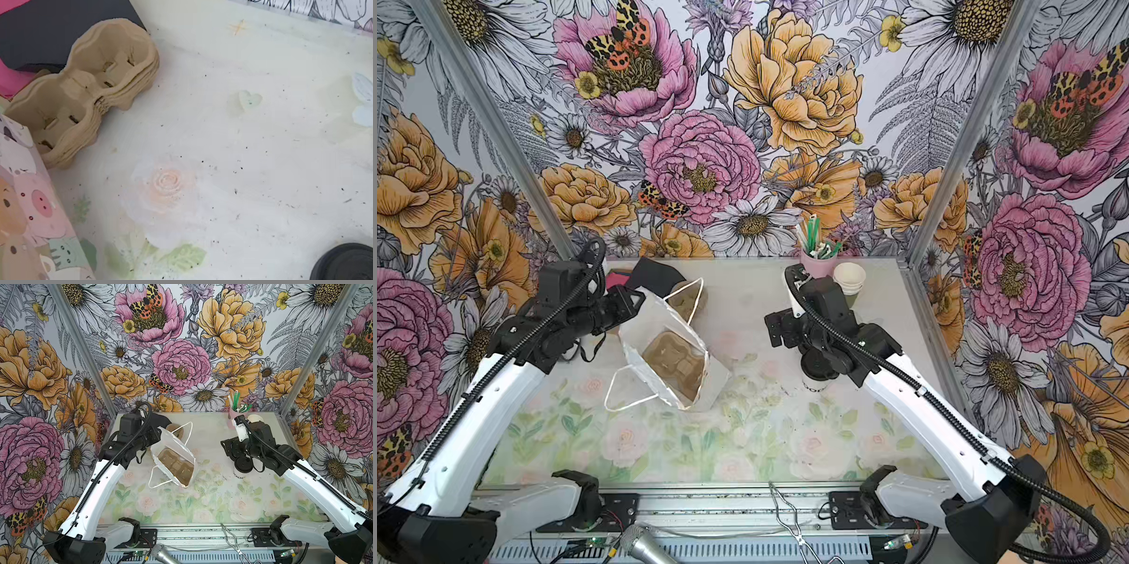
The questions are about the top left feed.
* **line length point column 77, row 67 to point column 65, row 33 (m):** 0.078
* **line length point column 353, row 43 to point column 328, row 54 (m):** 0.045
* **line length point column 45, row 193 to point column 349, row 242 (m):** 0.315
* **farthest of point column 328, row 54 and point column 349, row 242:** point column 328, row 54
